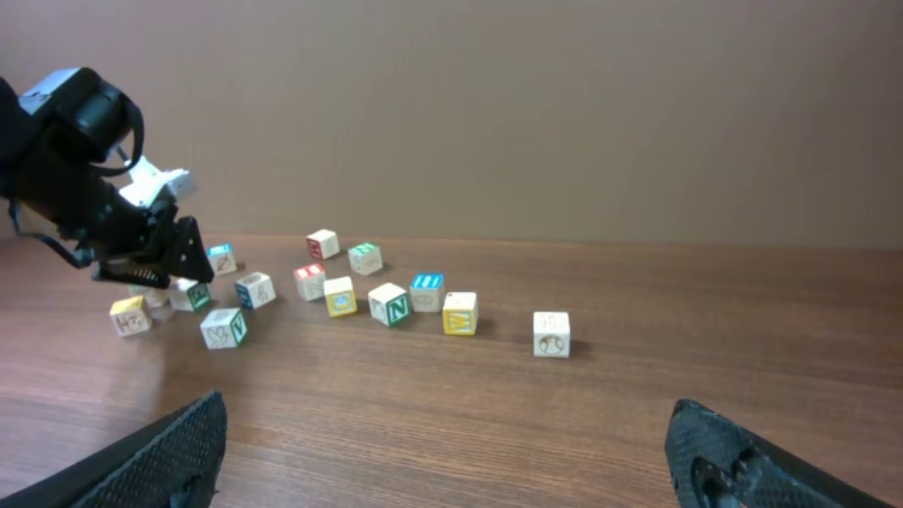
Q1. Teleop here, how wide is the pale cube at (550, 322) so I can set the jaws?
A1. 0.030 m

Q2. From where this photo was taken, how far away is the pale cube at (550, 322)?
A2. 0.398 m

